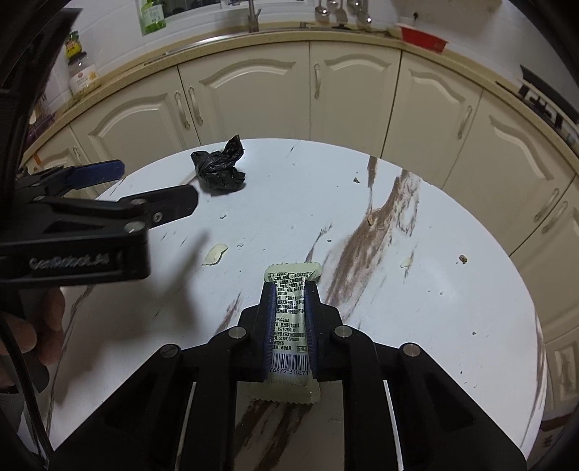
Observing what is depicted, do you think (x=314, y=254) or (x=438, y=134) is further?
(x=438, y=134)

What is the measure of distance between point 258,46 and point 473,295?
784mm

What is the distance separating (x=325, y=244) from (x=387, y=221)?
0.053 m

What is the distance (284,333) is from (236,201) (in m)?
0.114

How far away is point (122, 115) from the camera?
0.511m

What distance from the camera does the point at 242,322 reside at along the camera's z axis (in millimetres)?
90

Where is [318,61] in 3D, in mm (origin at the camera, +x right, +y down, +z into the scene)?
(112, -606, 611)

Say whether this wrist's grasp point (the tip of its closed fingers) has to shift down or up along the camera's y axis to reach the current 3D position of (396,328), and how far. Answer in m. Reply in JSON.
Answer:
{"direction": "down", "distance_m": 0.019}

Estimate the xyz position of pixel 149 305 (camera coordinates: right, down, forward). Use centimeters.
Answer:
(-9.5, 5.0, 12.9)

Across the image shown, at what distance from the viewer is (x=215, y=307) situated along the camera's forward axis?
128 millimetres

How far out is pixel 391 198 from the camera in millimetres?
172

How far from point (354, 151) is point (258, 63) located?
60.9 cm

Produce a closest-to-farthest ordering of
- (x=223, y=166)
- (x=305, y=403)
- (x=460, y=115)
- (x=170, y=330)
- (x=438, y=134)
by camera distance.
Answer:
(x=305, y=403) → (x=170, y=330) → (x=223, y=166) → (x=460, y=115) → (x=438, y=134)

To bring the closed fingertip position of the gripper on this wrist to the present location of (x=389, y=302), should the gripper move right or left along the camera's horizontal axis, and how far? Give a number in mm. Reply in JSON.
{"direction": "right", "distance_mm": 62}

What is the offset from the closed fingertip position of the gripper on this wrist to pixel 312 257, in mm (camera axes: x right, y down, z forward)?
(15, -21, 16)

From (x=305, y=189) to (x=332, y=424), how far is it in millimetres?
168

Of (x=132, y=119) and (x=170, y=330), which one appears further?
(x=132, y=119)

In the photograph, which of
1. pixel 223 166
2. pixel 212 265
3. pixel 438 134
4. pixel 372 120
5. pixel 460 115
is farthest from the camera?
pixel 372 120

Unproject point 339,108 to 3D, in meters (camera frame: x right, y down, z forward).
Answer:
(0.215, -0.510, 0.790)

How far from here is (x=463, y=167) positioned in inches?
24.31

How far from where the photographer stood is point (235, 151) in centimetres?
17.4

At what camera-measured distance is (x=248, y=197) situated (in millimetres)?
181

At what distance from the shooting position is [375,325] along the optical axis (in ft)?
0.380

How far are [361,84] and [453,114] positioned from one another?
1.248 feet

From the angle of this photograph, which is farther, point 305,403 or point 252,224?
point 252,224

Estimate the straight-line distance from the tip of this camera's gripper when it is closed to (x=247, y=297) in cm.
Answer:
2.5

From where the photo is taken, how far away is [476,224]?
150 mm
